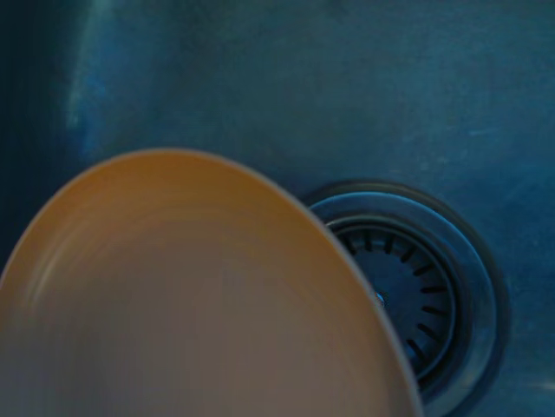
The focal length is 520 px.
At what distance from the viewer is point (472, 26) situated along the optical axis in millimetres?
257

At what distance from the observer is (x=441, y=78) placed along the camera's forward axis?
0.860 ft

